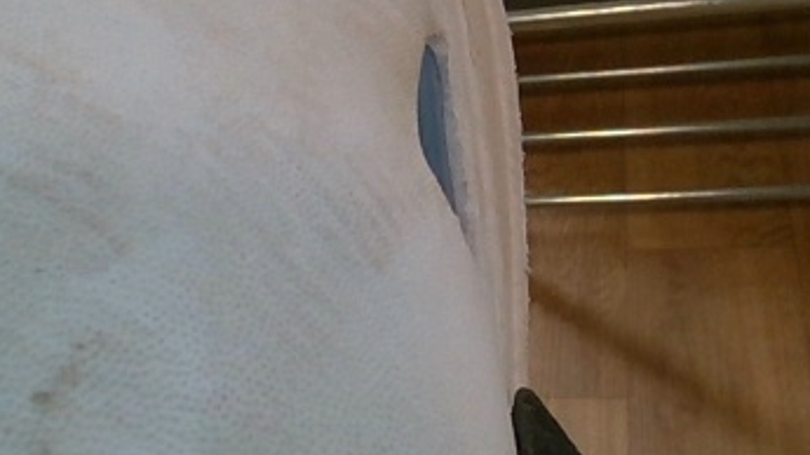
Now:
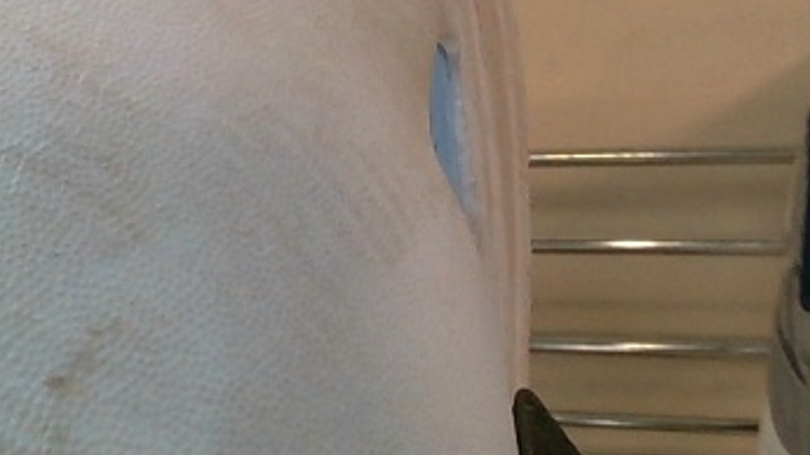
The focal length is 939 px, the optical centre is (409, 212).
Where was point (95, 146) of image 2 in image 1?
moved
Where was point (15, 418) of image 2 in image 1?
moved
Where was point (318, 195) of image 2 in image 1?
moved
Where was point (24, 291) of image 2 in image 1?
moved
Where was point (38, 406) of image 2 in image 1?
moved
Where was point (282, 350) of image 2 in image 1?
moved
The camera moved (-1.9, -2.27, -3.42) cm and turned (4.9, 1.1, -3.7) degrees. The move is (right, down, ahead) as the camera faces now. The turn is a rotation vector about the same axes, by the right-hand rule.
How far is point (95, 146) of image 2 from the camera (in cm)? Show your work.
In image 1: it moved, so can't triangulate
Depth ≈ 6.1 cm
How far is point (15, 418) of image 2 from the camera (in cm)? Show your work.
In image 1: it moved, so can't triangulate
Depth ≈ 5.5 cm
